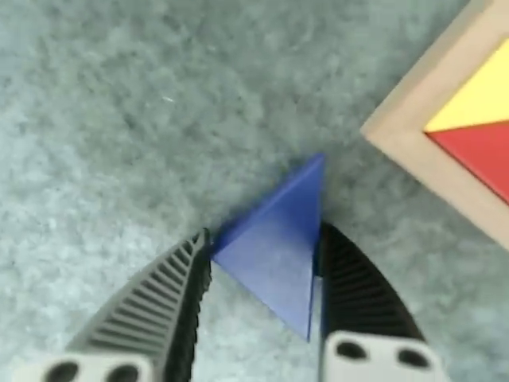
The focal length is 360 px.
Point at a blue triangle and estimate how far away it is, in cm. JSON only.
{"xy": [273, 238], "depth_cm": 10.4}
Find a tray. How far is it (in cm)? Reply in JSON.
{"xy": [413, 120], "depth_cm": 9.2}
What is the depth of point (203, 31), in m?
0.09
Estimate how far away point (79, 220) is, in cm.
10.7
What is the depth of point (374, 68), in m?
0.09
